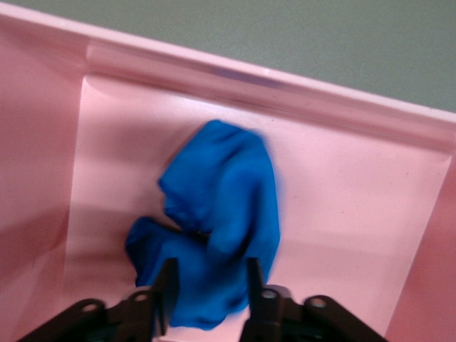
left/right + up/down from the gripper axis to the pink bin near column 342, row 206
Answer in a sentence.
To line the gripper up with the pink bin near column 342, row 206 in its own frame, it should move 102 millimetres right and 25 millimetres up.

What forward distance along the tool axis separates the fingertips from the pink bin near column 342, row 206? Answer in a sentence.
Along the tool axis, the pink bin sits beyond the tool tip by 59 millimetres.

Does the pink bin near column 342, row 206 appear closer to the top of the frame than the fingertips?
Yes.

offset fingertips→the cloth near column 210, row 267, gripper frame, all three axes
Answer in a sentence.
To touch the cloth, the robot must shift its gripper 1 millimetre left, 3 millimetres up and 0 millimetres back.

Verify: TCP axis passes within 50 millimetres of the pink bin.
no

